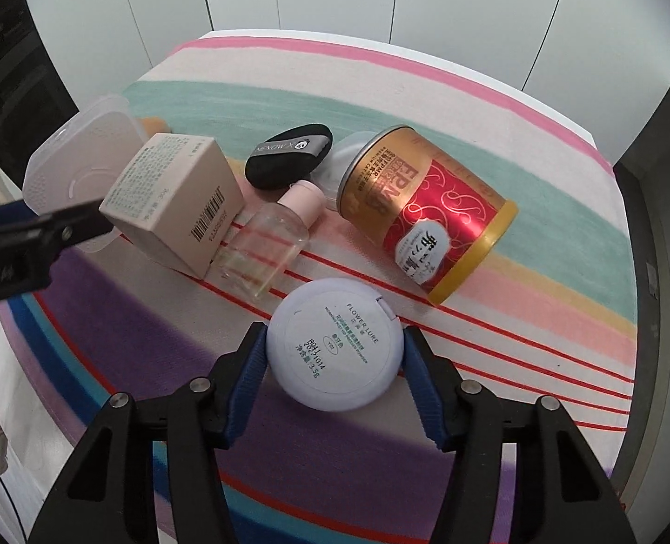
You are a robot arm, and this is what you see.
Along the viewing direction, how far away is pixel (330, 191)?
~14.0 cm
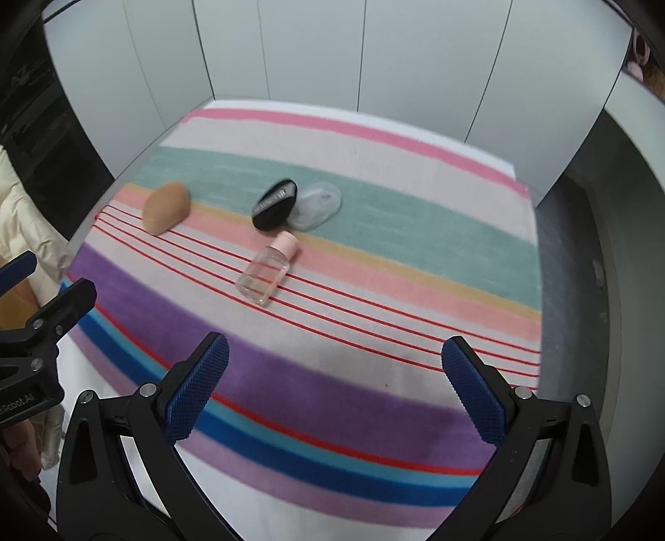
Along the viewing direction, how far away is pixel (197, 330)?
~18.8 cm
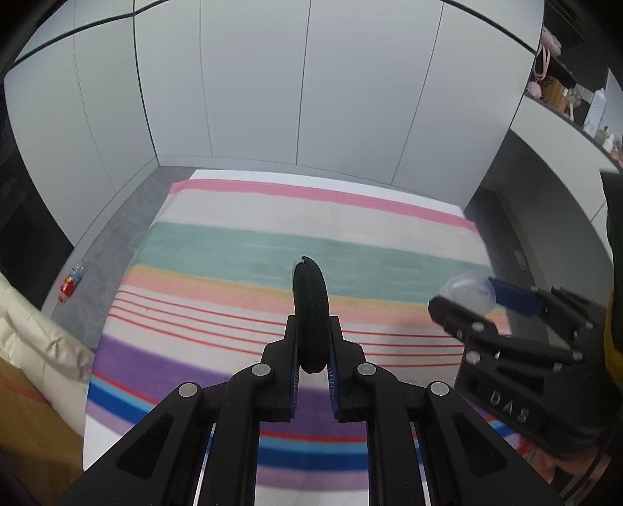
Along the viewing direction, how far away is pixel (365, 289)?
~28.6 cm
